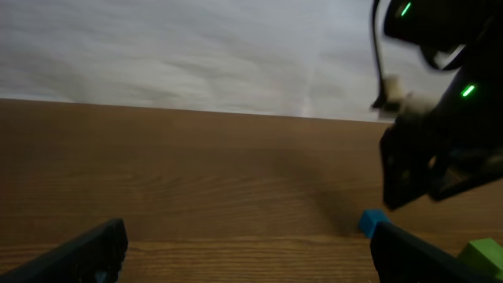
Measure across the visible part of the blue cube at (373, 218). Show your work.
True span: about 3.9 cm
Edges: (361, 229), (382, 211)
Span in pixels = sqrt((382 - 361)^2 + (229 - 211)^2) = 28 px
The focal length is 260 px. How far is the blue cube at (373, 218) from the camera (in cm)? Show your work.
Depth = focal length * true span / span in pixels = 260 * 3.9 / 28 = 36.2 cm
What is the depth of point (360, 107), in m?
0.694
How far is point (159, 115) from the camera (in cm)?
58.6
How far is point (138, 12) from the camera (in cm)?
51.0
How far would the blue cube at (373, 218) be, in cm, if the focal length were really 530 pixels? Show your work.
Depth = focal length * true span / span in pixels = 530 * 3.9 / 28 = 73.8 cm
